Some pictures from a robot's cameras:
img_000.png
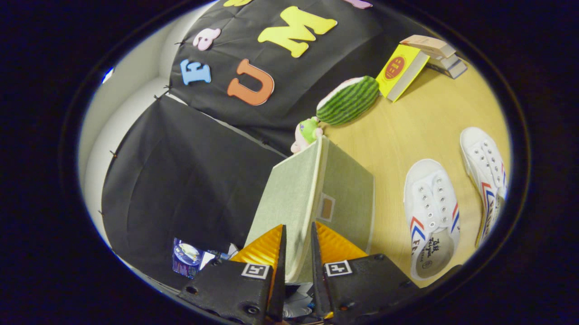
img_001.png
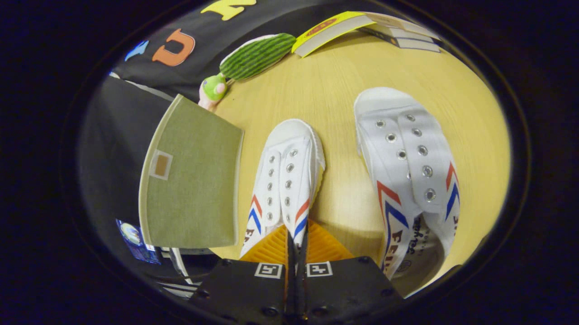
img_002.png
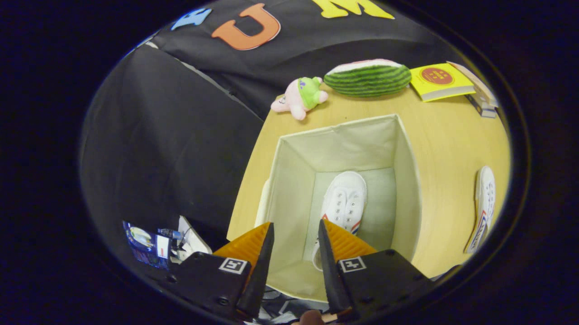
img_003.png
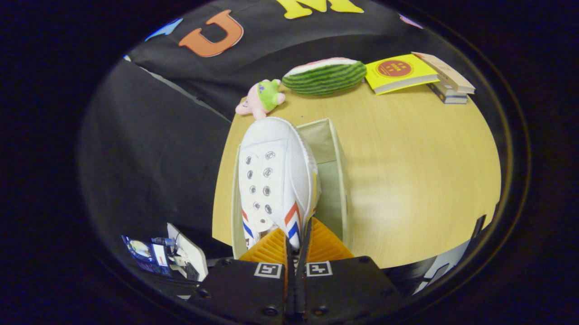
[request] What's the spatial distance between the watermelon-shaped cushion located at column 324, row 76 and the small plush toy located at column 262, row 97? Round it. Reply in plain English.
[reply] A straight line from the watermelon-shaped cushion located at column 324, row 76 to the small plush toy located at column 262, row 97 would be 24 cm long.
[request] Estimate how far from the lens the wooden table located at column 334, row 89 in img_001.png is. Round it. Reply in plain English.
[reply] The distance from the camera to the wooden table located at column 334, row 89 in img_001.png comes out to 21 cm.
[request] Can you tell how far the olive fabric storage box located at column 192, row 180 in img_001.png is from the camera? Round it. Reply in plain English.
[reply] The olive fabric storage box located at column 192, row 180 in img_001.png is at a depth of 18 cm.
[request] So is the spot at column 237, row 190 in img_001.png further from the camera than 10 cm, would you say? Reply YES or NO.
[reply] YES
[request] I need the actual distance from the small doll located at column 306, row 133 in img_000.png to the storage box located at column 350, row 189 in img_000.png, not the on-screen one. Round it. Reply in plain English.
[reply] The segment joining the small doll located at column 306, row 133 in img_000.png and the storage box located at column 350, row 189 in img_000.png has a length of 45 cm.
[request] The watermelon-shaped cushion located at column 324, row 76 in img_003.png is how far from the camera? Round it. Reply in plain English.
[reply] The watermelon-shaped cushion located at column 324, row 76 in img_003.png appears at a camera distance of 36 cm.
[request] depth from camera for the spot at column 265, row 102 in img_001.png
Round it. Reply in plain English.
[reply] Along the camera's viewing axis, the spot at column 265, row 102 in img_001.png is 30 cm out.
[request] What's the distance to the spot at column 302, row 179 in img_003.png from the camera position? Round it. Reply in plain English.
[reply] Seen from the camera, the spot at column 302, row 179 in img_003.png lies at a depth of 12 cm.
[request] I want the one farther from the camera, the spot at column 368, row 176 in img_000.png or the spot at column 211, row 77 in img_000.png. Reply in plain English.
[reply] Comparing the spot at column 211, row 77 in img_000.png and the spot at column 368, row 176 in img_000.png, the more distant object is the spot at column 211, row 77 in img_000.png.
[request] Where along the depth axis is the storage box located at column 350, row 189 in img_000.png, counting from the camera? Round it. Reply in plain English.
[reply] The distance between the lens and the storage box located at column 350, row 189 in img_000.png is 23 cm.
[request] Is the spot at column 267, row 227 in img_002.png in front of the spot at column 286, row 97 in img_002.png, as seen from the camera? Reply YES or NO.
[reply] YES
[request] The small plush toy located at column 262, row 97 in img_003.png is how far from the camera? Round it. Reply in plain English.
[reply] The small plush toy located at column 262, row 97 in img_003.png appears at a camera distance of 47 cm.
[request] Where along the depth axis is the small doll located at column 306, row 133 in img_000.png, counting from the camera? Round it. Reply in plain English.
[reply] The depth of the small doll located at column 306, row 133 in img_000.png is 62 cm.
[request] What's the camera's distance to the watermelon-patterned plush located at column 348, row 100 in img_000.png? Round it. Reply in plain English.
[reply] The camera is separated from the watermelon-patterned plush located at column 348, row 100 in img_000.png by 42 cm.
